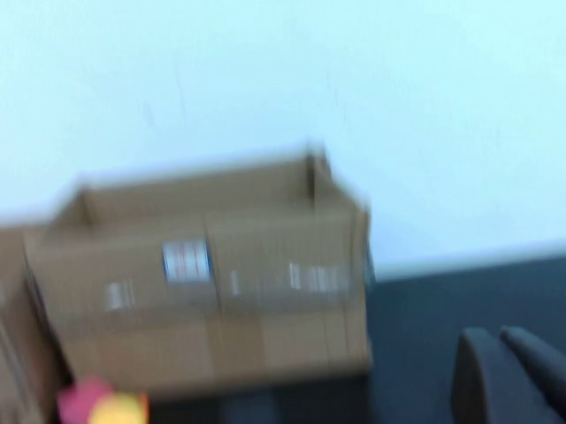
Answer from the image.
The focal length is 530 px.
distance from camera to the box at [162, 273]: 17.7 in
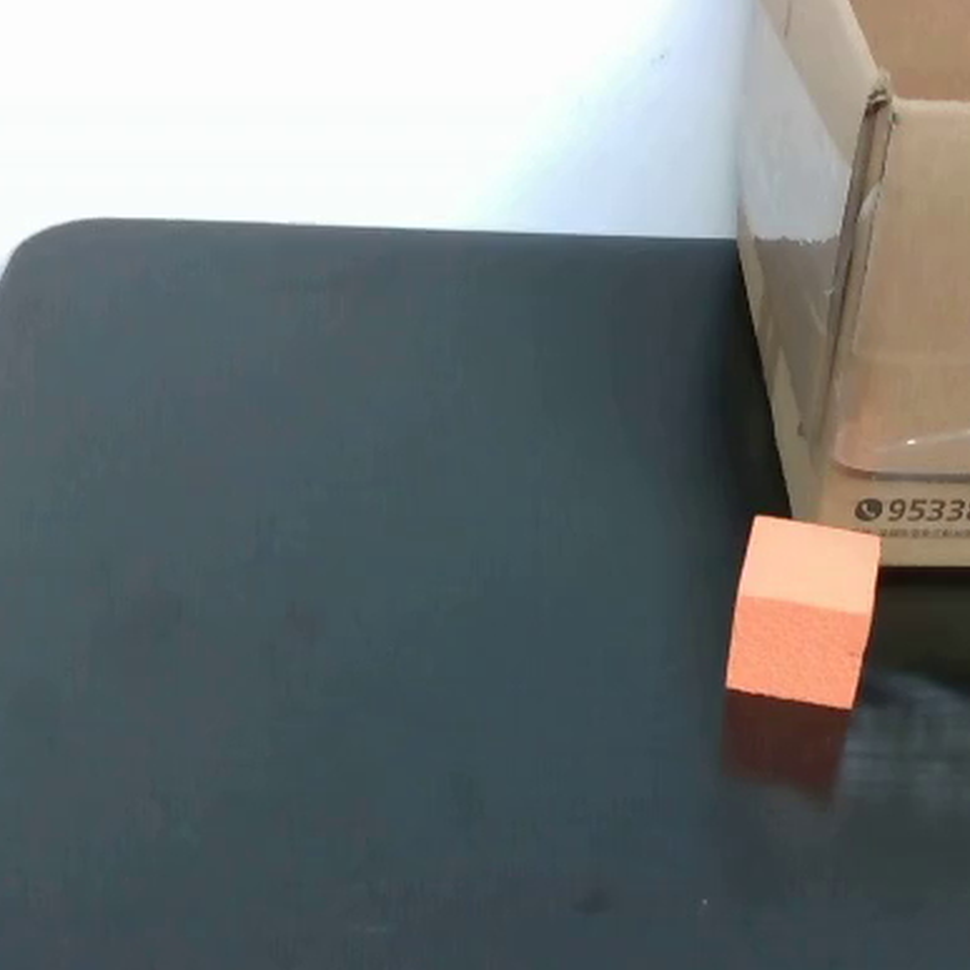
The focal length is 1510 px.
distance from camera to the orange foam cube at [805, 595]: 16.4 in
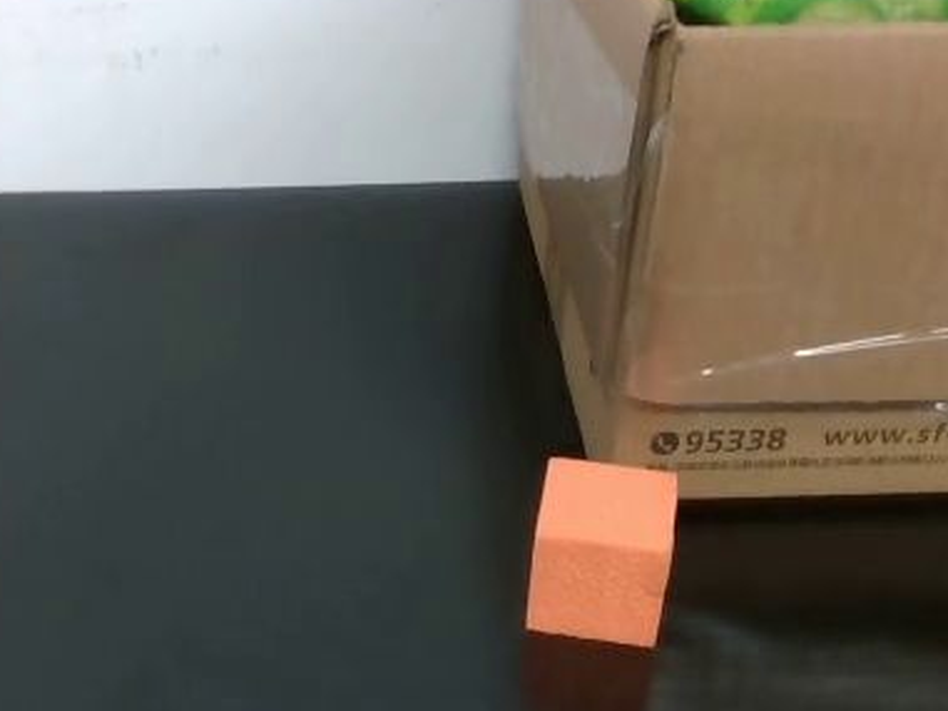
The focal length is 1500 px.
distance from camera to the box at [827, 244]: 16.0 in
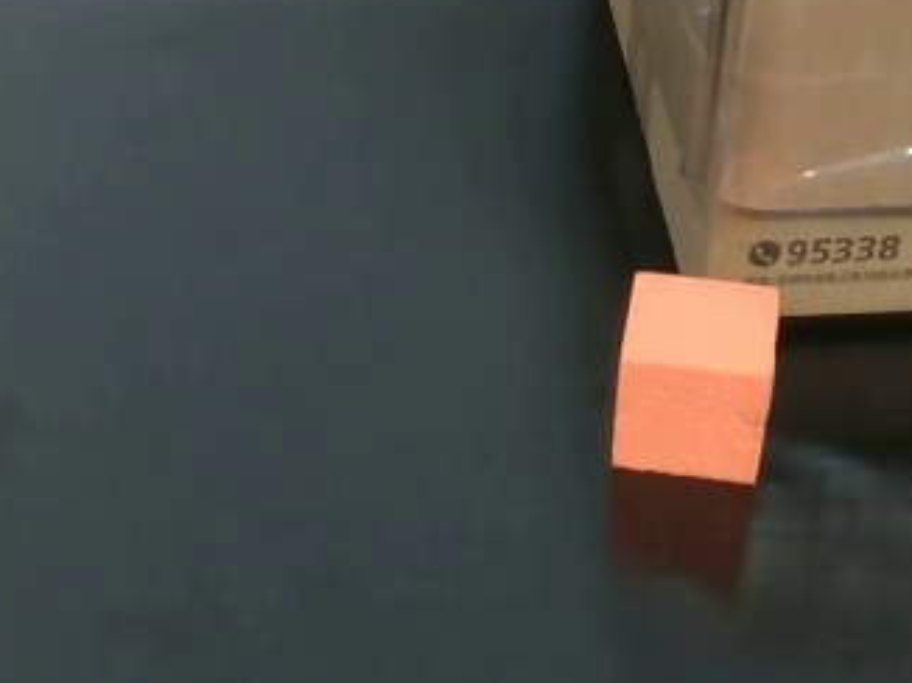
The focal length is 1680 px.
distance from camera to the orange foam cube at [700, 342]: 16.4 in
